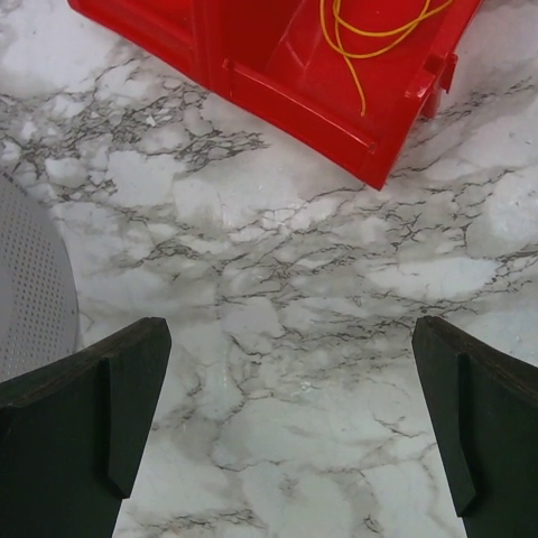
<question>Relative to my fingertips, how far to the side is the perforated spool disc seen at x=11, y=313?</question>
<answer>Left: 0.193 m.</answer>
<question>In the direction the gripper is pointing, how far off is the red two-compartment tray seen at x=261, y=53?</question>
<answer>0.193 m.</answer>
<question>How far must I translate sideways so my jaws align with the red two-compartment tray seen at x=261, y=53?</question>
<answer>Left: 0.021 m.</answer>
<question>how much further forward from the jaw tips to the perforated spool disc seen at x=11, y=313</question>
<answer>0.088 m.</answer>
